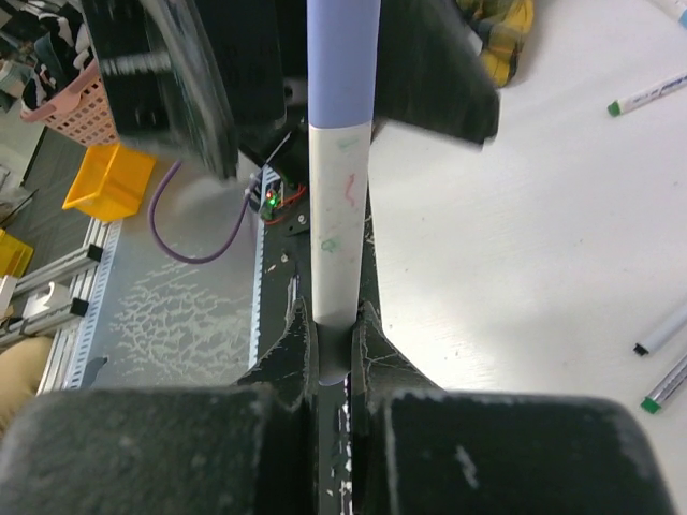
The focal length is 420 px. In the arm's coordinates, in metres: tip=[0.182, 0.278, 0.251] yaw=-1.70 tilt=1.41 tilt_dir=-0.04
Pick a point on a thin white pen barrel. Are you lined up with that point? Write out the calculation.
Thin white pen barrel: pixel (669, 327)
Spot straight below the gripper: (486, 404)
Gap right in the picture ≈ 0.134 m
Gap up in the picture ≈ 0.039 m
Picture right, in the arm's axes = (cos(yaw), sin(yaw)) = (cos(-1.70), sin(-1.70)) = (-0.129, -0.992)
Picture up, in the arm's axes = (-sin(yaw), cos(yaw)) = (0.992, -0.129)
Move = gap right × picture right + gap up × picture up = 0.134 × (-0.129, -0.992) + 0.039 × (0.992, -0.129) = (0.021, -0.138) m
Goal = tip + move = (0.182, 0.278) + (0.021, -0.138) = (0.203, 0.140) m
Distance to move = √(0.021² + (-0.138)²) = 0.140 m
Lined up (within 0.02 m)? 0.140 ≥ 0.02, so no
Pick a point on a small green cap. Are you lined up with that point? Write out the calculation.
Small green cap: pixel (649, 405)
Spot straight below the gripper: (486, 404)
Gap right in the picture ≈ 0.107 m
Gap up in the picture ≈ -0.011 m
Picture right, in the arm's axes = (cos(yaw), sin(yaw)) = (cos(-1.70), sin(-1.70)) = (-0.129, -0.992)
Picture up, in the arm's axes = (-sin(yaw), cos(yaw)) = (0.992, -0.129)
Move = gap right × picture right + gap up × picture up = 0.107 × (-0.129, -0.992) + (-0.011) × (0.992, -0.129) = (-0.025, -0.105) m
Goal = tip + move = (0.182, 0.278) + (-0.025, -0.105) = (0.157, 0.173) m
Distance to move = √((-0.025)² + (-0.105)²) = 0.108 m
Lined up (within 0.02 m)? 0.108 ≥ 0.02, so no
